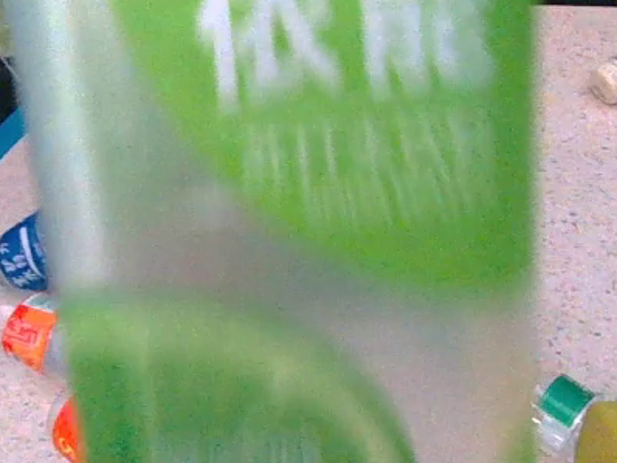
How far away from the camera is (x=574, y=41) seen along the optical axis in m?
0.558

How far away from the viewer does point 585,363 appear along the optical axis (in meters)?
0.376

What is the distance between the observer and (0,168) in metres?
0.673

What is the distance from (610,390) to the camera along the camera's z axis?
36.3 centimetres

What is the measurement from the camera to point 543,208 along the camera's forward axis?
45.3 cm

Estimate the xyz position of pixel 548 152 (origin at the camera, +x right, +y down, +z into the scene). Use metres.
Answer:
(0.187, -0.062, 0.485)

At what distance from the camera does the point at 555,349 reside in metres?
0.385

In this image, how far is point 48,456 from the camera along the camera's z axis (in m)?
0.422

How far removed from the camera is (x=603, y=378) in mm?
368

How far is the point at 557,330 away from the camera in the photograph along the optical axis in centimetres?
39.2
